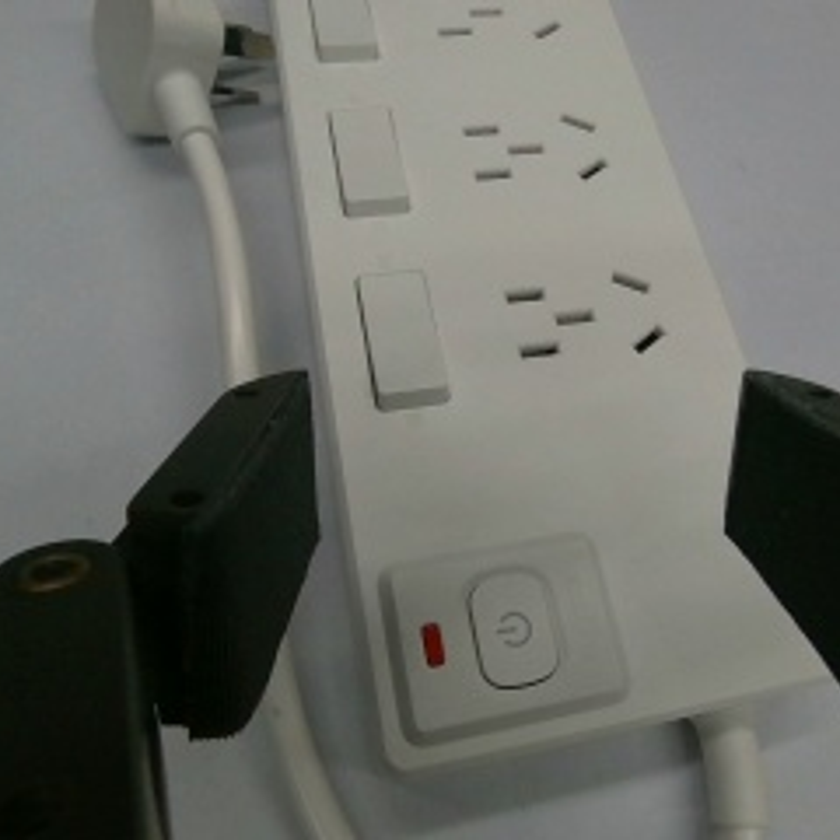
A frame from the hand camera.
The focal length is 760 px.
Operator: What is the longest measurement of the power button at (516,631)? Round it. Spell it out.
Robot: two centimetres
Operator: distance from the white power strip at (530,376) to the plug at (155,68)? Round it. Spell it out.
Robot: eleven centimetres
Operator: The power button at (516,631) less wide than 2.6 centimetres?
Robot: yes
